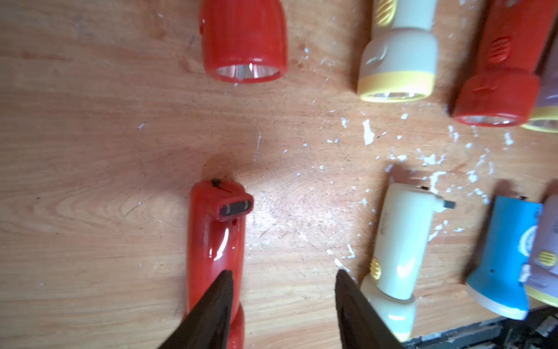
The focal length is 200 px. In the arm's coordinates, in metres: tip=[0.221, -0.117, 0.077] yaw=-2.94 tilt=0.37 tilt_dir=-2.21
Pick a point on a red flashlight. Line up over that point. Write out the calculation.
Red flashlight: pixel (243, 27)
Going straight down, the gripper lands at: (260, 218)
Error right in the picture: about -0.011 m
Error up in the picture: about 0.110 m
Picture right, in the arm's axes = (cos(yaw), sin(yaw)) = (cos(-2.94), sin(-2.94)) = (-0.980, -0.200)
Picture up, in the arm's axes = (-sin(yaw), cos(yaw)) = (0.200, -0.980)
Move = error right * picture right + error up * picture up = -0.011 * (-0.980, -0.200) + 0.110 * (0.200, -0.980) = (0.033, -0.106) m
Target = tip + move = (0.221, -0.117) + (0.033, -0.106) = (0.254, -0.223) m
Length of the move = sqrt(0.033^2 + (-0.106)^2) = 0.111 m
Lined up before moving (within 0.02 m)? 0.111 >= 0.02, so no
